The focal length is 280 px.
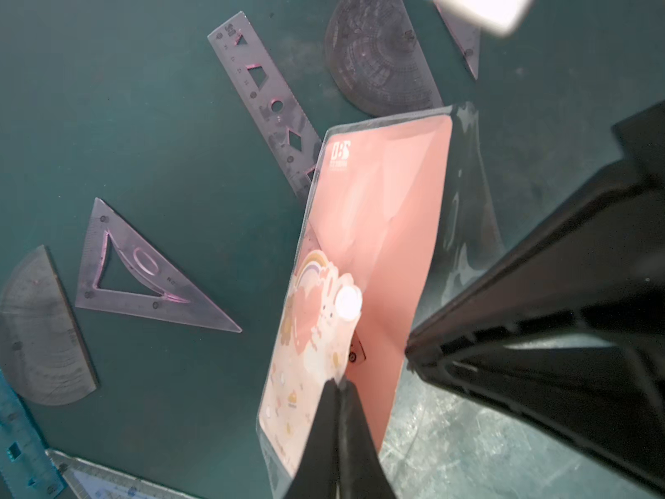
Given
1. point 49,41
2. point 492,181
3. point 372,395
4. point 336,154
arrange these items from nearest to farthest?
point 372,395 < point 336,154 < point 492,181 < point 49,41

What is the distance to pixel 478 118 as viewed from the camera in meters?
0.163

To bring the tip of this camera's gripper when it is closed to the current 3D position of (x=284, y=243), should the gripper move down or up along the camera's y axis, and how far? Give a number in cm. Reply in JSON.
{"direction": "up", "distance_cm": 5.2}

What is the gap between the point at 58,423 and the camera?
0.593 feet

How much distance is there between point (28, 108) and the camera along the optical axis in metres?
0.210

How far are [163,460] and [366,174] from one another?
0.629ft

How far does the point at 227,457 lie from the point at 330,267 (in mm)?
132

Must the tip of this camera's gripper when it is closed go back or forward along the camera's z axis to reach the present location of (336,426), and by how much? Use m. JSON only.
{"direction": "back", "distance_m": 0.021}

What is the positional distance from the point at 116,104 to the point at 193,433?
212mm

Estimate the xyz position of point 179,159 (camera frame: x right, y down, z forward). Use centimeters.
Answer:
(-10.2, -5.7, 18.8)

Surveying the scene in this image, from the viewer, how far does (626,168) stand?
0.058 meters

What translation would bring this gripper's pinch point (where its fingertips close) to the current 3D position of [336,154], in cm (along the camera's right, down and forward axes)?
(-0.1, -9.1, 3.6)

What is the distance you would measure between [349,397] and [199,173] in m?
0.163

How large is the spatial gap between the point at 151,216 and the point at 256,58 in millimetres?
121

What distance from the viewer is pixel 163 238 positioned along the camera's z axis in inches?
7.24

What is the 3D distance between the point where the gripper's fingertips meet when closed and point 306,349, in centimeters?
2.1

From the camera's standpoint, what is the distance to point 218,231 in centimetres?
17.9

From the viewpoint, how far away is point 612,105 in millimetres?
153

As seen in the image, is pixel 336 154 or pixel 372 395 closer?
pixel 372 395

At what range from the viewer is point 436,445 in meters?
0.150

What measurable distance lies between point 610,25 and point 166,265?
0.995 ft

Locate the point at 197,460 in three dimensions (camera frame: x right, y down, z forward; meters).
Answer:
(-0.078, 0.114, 0.166)

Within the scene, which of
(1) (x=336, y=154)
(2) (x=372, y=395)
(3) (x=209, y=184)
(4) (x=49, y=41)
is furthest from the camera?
(4) (x=49, y=41)

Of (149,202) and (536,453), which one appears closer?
(536,453)

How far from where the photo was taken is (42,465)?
0.587 ft

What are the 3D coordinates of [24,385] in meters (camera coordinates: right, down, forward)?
(-0.198, 0.082, 0.187)
